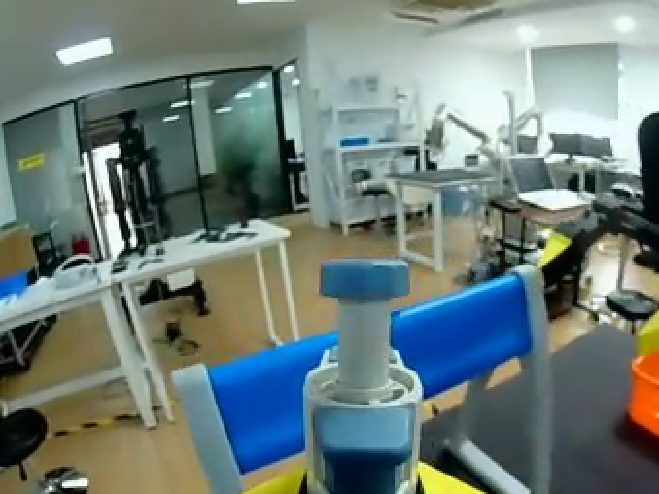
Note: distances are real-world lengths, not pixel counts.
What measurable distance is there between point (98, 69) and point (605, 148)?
264.25 inches

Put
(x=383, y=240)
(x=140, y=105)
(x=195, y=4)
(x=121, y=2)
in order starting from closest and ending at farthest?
(x=121, y=2) < (x=195, y=4) < (x=383, y=240) < (x=140, y=105)

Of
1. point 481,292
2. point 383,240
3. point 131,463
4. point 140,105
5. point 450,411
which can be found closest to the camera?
point 481,292

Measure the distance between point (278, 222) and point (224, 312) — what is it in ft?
9.217

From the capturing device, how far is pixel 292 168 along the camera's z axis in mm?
6074

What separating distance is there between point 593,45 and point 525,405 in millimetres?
5961

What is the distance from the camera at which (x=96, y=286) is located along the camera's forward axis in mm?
1460

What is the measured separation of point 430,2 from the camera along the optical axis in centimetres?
369.8

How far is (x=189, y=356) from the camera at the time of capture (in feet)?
7.680

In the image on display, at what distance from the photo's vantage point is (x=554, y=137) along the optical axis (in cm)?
523.8

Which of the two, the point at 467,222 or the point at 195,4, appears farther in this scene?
the point at 467,222

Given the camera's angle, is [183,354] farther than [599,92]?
No

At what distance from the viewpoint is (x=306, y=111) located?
4923mm

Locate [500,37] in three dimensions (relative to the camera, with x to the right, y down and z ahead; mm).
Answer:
(2314, -3071, 4979)

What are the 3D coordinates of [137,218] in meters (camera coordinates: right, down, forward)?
(-1.410, -0.247, 2.809)

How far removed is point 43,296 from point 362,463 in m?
1.804

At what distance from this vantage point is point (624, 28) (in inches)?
133.04

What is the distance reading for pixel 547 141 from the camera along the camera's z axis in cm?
297.1

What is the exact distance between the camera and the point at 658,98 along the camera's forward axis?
3.749 metres

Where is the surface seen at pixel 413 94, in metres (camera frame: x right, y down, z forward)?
(1.020, -1.974, 4.949)

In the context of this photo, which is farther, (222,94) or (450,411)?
(222,94)

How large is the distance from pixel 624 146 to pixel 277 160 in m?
4.905

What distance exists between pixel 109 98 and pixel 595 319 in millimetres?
5884
